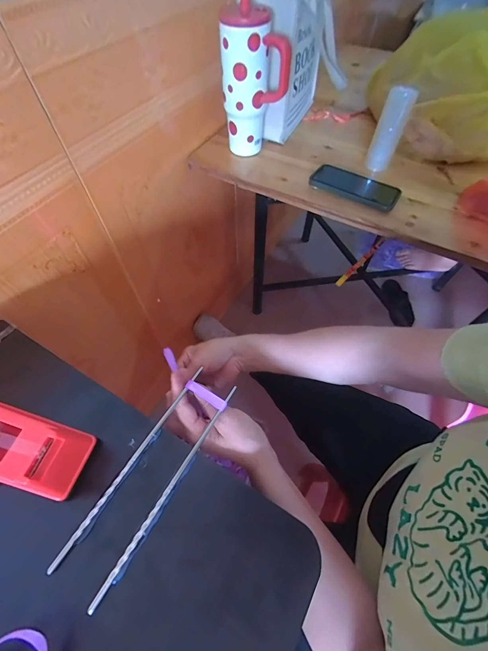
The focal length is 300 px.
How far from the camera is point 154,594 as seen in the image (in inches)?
9.74

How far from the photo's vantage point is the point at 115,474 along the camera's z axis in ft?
0.978

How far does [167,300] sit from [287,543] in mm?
707

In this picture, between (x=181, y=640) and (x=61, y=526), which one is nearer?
(x=181, y=640)

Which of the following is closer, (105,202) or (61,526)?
(61,526)

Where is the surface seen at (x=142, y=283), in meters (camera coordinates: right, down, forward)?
(-0.245, -0.101, 0.714)

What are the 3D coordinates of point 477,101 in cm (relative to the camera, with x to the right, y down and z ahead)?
(45.1, -43.1, 56.9)

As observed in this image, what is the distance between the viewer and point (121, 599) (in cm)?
24.7

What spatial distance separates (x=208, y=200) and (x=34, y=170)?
558 millimetres

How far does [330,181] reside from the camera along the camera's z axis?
22.06 inches

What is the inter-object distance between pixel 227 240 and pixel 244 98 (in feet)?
1.786

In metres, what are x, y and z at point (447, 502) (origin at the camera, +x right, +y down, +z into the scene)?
(0.180, 0.156, 0.260)

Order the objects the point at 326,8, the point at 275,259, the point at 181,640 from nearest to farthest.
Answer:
the point at 181,640 < the point at 326,8 < the point at 275,259

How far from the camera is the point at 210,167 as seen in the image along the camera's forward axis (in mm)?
614

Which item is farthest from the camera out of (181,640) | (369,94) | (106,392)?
(369,94)

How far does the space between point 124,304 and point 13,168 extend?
341 mm

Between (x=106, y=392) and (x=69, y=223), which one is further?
(x=69, y=223)

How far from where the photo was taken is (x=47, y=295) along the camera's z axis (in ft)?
1.660

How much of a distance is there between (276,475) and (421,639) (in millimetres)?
163

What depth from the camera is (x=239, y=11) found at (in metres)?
0.468

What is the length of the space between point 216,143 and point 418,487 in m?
0.732

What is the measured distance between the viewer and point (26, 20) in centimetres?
33.1

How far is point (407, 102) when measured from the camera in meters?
0.510
